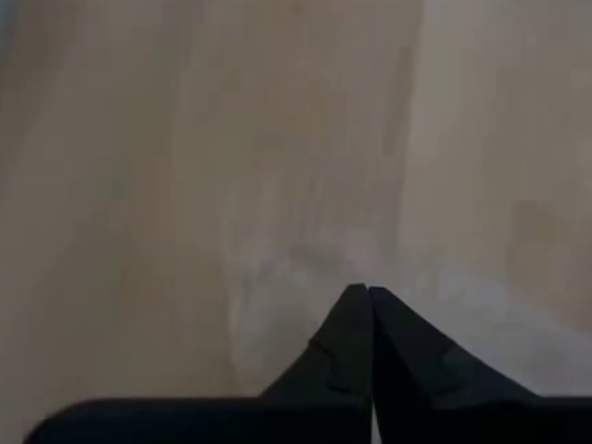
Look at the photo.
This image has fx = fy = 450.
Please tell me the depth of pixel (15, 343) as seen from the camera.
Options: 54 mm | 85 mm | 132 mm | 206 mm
132 mm
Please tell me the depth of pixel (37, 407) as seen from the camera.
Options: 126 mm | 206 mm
126 mm
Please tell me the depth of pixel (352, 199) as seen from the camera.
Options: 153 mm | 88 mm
153 mm
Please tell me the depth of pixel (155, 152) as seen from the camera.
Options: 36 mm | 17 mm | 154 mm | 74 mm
154 mm
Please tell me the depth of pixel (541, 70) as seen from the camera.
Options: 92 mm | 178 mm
178 mm
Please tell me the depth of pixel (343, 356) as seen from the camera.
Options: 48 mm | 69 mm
69 mm
